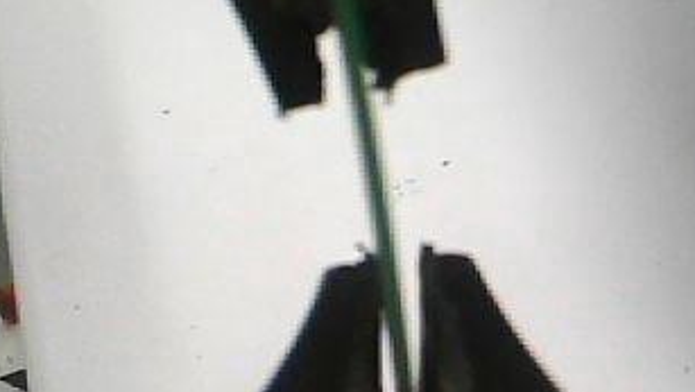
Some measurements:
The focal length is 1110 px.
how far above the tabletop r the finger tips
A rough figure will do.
205mm
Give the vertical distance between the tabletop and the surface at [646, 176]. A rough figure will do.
0mm
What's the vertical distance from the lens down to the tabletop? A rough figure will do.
321mm
